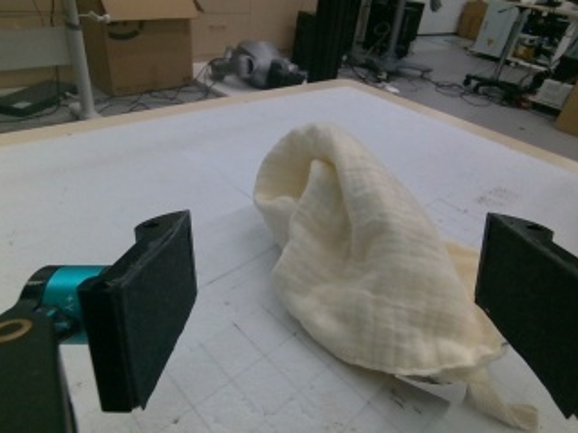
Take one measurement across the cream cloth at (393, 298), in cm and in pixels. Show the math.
True size ≈ 7.5 cm
Edge pixels: (339, 356), (446, 243)
Apparent size = √((446 − 339)² + (356 − 243)²) = 156 px
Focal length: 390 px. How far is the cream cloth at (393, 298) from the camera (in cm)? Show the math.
Distance = focal length × true size ÷ apparent size = 390 × 7.5 ÷ 156 = 18.8 cm
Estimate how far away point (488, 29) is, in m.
3.694
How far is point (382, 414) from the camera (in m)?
0.171
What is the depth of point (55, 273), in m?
0.078
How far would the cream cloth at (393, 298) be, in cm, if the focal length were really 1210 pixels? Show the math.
Distance = focal length × true size ÷ apparent size = 1210 × 7.5 ÷ 156 = 58.2 cm
